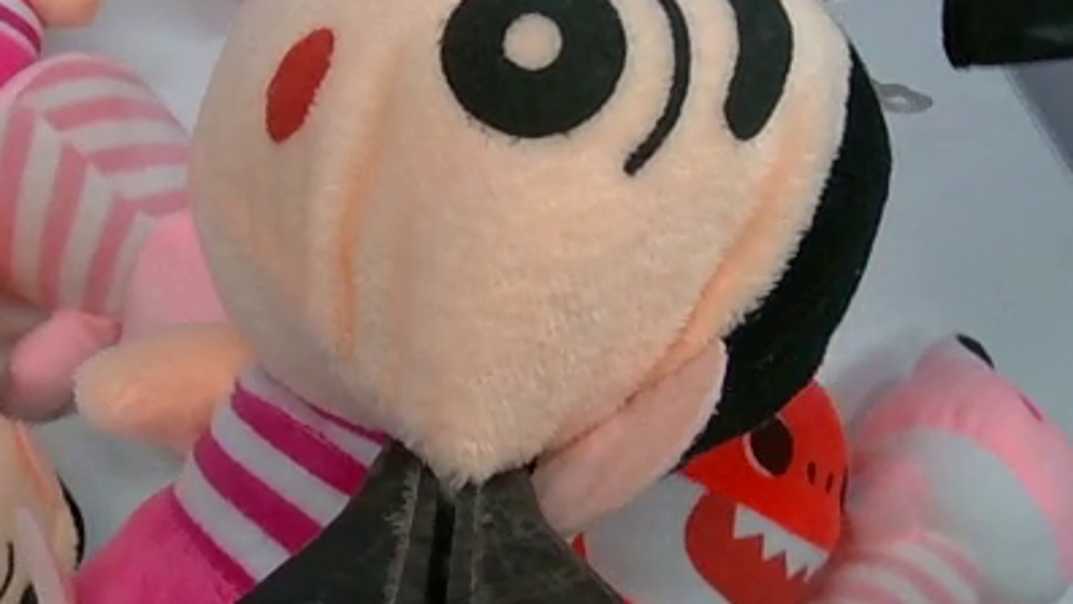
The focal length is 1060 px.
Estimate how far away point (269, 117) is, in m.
0.13
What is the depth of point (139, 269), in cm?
34.8
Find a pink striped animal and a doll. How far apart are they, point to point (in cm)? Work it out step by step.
Pink striped animal: at (50, 193), depth: about 34.2 cm
Doll: at (543, 147), depth: about 12.0 cm
Difference across the image: about 15.3 cm
Depth difference = 34.2 - 12.0 = 22.2 cm
Distance = sqrt(difference across the image^2 + depth difference^2) = sqrt(15.3^2 + 22.2^2) = 27.0 cm
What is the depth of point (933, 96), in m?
0.61
